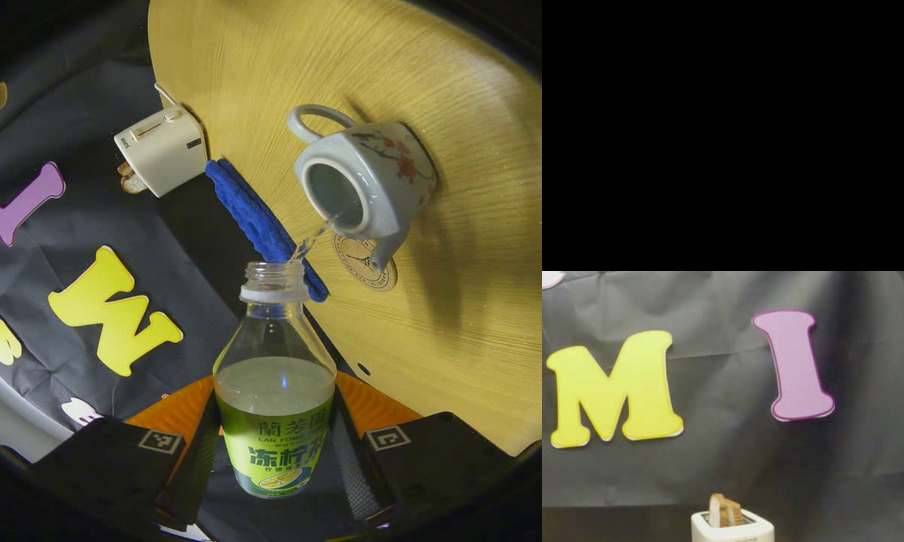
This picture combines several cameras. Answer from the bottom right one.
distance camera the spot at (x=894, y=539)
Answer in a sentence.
From the viewpoint of this photo, the spot at (x=894, y=539) is 574 millimetres away.
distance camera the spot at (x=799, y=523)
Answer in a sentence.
From the viewpoint of this photo, the spot at (x=799, y=523) is 645 millimetres away.
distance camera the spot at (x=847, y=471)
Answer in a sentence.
From the viewpoint of this photo, the spot at (x=847, y=471) is 635 millimetres away.
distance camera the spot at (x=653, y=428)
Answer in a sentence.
From the viewpoint of this photo, the spot at (x=653, y=428) is 678 millimetres away.
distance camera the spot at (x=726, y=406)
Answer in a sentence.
From the viewpoint of this photo, the spot at (x=726, y=406) is 683 millimetres away.
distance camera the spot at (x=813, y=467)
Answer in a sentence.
From the viewpoint of this photo, the spot at (x=813, y=467) is 648 millimetres away.
